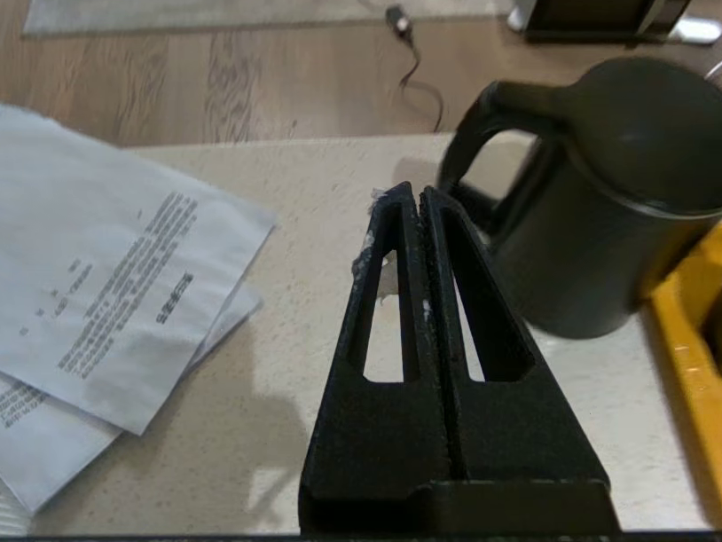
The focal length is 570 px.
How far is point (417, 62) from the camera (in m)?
1.767
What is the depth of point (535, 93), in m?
0.348
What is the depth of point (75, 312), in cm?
45.4
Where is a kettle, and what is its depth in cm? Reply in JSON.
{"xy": [648, 159], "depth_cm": 31.8}
